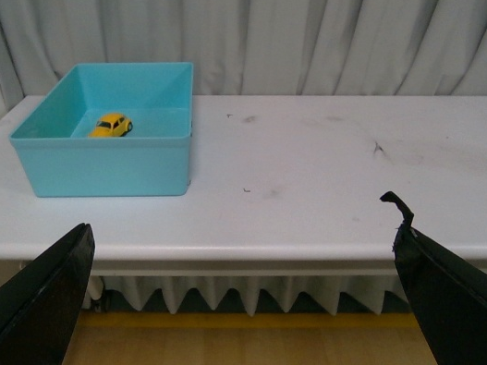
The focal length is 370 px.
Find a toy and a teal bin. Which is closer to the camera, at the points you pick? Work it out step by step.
Toy: pixel (114, 124), depth ≈ 64.5 cm
Teal bin: pixel (152, 170), depth ≈ 48.6 cm
Depths: 48.6 < 64.5
Closer to the camera: teal bin
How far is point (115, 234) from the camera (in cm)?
45.4
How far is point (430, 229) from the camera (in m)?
0.469
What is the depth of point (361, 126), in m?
0.723
